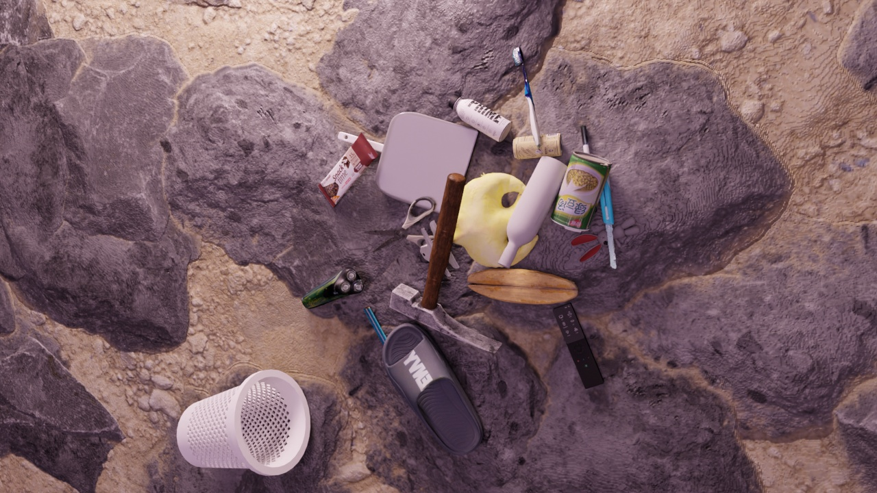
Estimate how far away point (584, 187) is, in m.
1.004
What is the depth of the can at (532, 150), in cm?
107.7
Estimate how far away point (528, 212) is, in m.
1.032
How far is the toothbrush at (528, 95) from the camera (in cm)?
106.9
